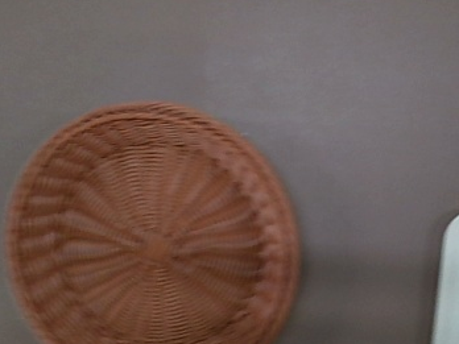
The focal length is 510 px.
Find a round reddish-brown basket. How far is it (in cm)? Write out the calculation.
Pixel: (153, 233)
Opposite edges: (7, 249), (298, 249)
Apparent size = 298 - 7 = 291 px
True size ~ 28.9 cm
Distance from the camera = focal length * true size / apparent size = 510 * 28.9 / 291 = 50.6 cm
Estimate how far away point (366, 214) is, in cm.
53.5
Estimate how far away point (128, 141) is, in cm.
51.6
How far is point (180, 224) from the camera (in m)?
0.533
